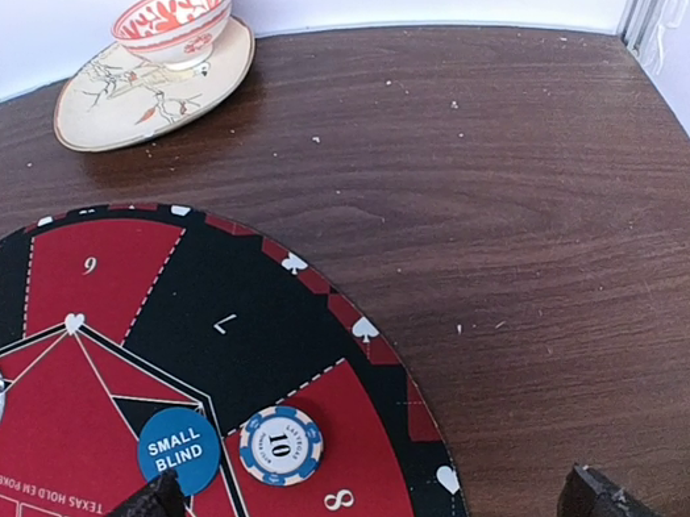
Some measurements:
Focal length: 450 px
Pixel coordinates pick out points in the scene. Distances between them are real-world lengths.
Measured point to point, point <582, 371> and point <119, 458> are 262 millimetres apart.
Checking point <269, 396> against point <202, 209>, the one with less depth is point <269, 396>.
Of point <270, 462> and point <640, 315>, the more remote from the camera is point <640, 315>.
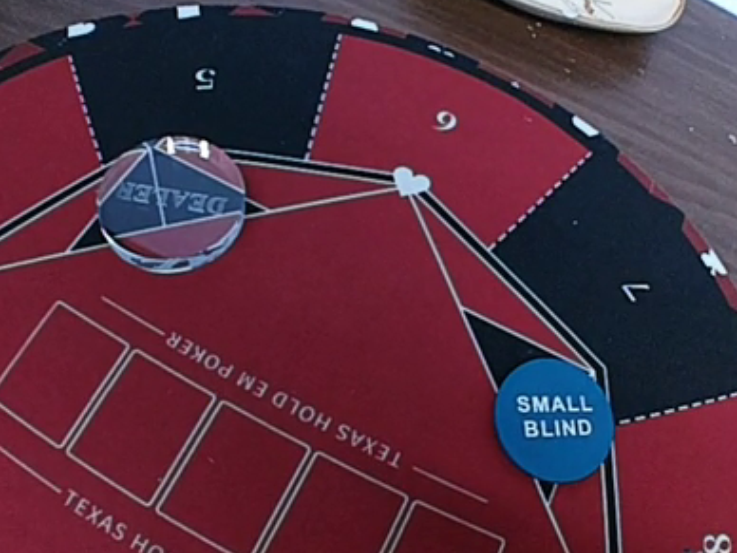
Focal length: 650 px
Measured point to point, point <302, 333> and point <396, 2> are 210 millimetres apart.
Checking point <434, 280> against point <396, 2>, the one with less depth is point <434, 280>.
Of point <510, 133> and point <530, 27>, the more remote from the camera is point <530, 27>.
